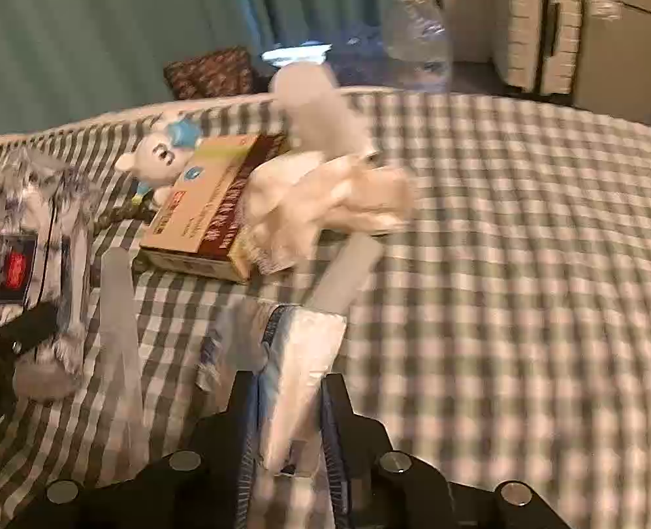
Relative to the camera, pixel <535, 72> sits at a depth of 123.4 centimetres.
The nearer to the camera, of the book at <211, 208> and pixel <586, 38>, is the book at <211, 208>.
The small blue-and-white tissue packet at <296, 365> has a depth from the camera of 11.7 centimetres.
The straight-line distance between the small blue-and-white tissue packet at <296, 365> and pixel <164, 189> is 23.4 centimetres.
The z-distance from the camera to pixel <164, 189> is 29.7 centimetres.
